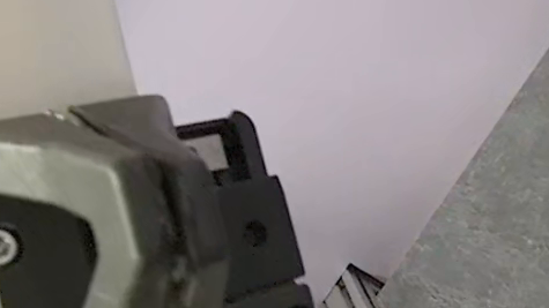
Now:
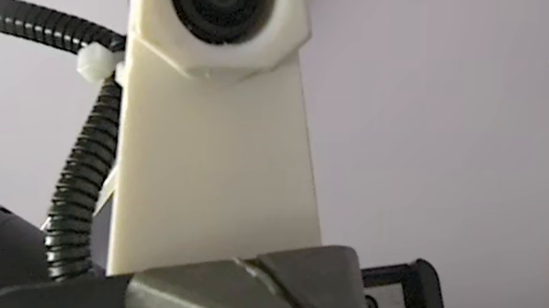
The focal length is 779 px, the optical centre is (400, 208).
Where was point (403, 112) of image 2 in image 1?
out of view
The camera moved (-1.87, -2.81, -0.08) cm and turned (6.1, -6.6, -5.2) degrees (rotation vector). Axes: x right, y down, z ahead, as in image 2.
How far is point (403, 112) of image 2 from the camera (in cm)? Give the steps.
In image 1: out of view, so can't triangulate
Depth ≈ 68.1 cm
